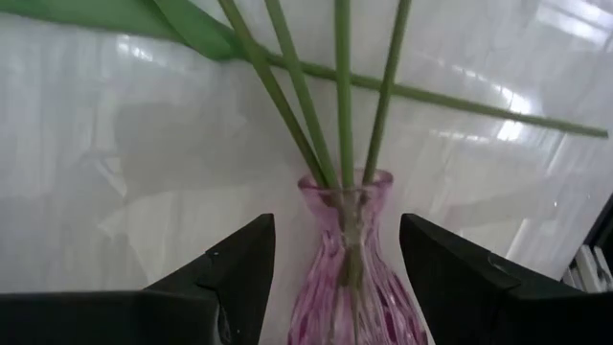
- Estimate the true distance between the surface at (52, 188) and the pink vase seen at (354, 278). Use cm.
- It's about 13.0 cm.
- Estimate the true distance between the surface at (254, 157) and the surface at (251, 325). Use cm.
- It's about 7.5 cm.
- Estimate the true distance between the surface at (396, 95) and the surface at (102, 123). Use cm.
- It's about 12.3 cm.
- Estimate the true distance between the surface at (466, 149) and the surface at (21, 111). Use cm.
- It's about 19.4 cm.
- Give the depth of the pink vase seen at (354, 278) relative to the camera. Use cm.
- Depth: 14.1 cm.
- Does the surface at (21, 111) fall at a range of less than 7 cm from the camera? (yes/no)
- no
